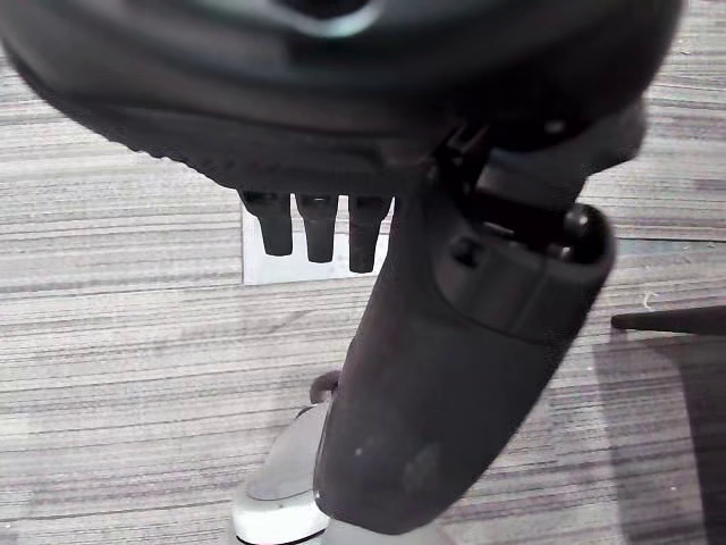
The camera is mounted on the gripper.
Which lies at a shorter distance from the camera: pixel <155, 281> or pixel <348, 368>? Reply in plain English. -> The closer one is pixel <348, 368>.
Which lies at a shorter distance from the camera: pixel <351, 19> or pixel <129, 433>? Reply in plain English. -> The closer one is pixel <351, 19>.
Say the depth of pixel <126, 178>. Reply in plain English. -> Around 57.1 cm.
